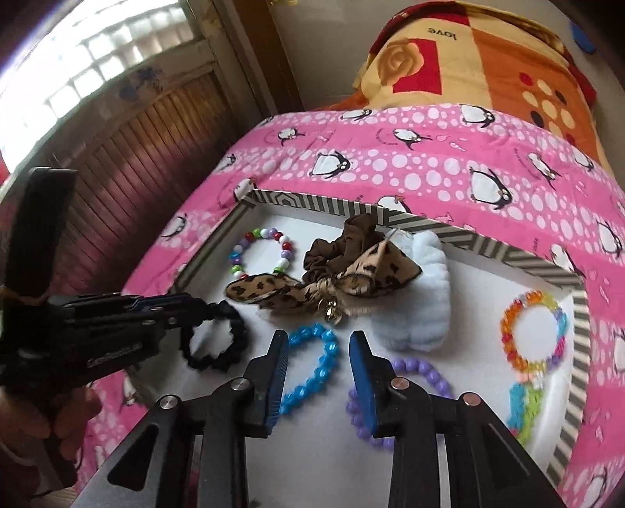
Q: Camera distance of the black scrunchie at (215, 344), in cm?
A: approx. 18.7 centimeters
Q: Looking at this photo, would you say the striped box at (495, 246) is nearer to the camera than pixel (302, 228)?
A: yes
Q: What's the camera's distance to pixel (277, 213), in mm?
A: approx. 249 millimeters
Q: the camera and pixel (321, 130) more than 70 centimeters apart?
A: no
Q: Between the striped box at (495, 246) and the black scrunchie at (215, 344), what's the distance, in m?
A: approx. 0.235 meters
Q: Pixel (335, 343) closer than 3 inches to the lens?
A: no
